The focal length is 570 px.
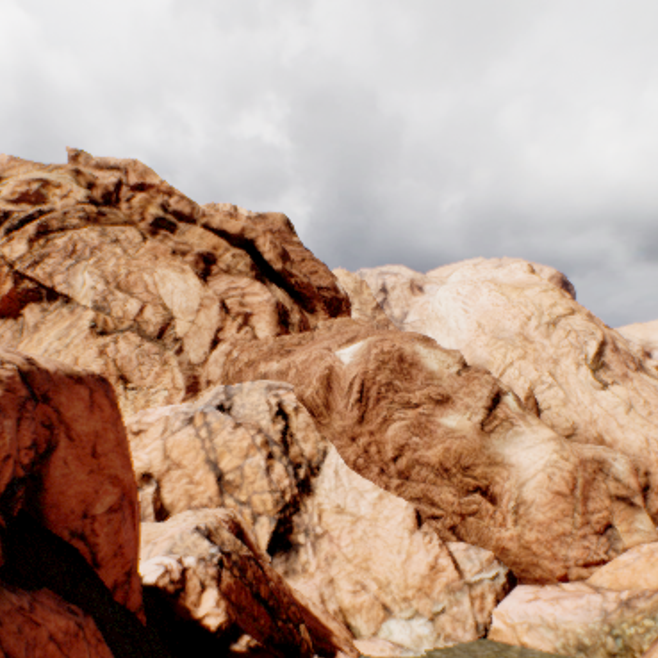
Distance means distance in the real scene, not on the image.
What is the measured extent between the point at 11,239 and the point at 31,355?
33314mm

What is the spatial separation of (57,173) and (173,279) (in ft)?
39.9

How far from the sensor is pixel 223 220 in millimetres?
48364

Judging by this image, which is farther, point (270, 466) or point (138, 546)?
point (270, 466)

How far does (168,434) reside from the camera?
28.4 m

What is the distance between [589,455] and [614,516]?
314 centimetres

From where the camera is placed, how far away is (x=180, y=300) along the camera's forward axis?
3985cm

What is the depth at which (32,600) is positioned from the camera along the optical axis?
19.3ft

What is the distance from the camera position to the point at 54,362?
969cm

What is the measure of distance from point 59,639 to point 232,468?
21.4m

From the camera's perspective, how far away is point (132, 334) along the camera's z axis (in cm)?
3673

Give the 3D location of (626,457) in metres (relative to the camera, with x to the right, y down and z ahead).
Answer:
(15.28, 6.62, 28.18)

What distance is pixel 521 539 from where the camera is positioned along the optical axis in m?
25.5

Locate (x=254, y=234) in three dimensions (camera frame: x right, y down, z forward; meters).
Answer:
(-6.07, -7.37, 48.86)

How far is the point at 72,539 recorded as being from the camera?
8.43 m

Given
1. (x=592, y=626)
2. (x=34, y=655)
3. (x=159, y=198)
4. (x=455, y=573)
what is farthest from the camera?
(x=159, y=198)

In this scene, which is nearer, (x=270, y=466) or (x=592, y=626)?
(x=592, y=626)

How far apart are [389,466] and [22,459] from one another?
21.9 m

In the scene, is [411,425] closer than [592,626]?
No

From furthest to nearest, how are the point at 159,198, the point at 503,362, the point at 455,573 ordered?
the point at 159,198 → the point at 503,362 → the point at 455,573

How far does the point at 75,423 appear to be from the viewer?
30.3 ft

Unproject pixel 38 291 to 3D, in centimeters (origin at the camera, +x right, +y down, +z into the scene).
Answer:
(-1868, -214, 3814)

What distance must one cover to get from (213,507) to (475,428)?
13.3m
